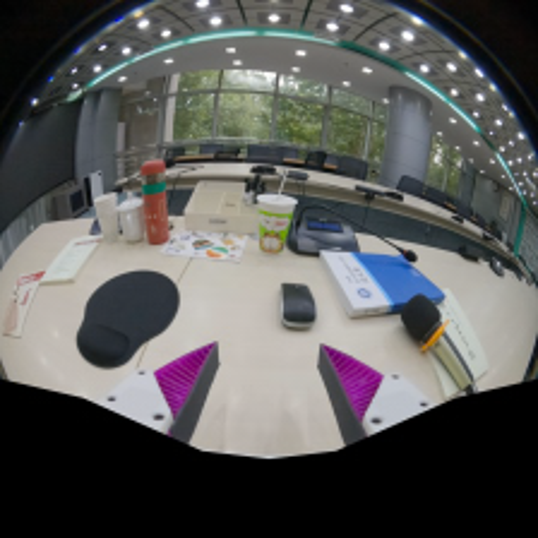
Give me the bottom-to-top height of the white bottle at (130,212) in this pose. 12.1 centimeters
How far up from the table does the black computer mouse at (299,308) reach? 3.1 centimeters
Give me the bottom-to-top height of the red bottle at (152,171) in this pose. 20.7 centimeters
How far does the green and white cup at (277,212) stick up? 13.4 centimeters
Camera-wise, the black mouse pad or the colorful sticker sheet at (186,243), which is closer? the black mouse pad
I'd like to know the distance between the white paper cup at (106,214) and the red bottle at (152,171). 20.6 centimeters
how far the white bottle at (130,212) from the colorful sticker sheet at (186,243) 18.2 centimeters
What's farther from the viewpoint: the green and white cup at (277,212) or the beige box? the beige box
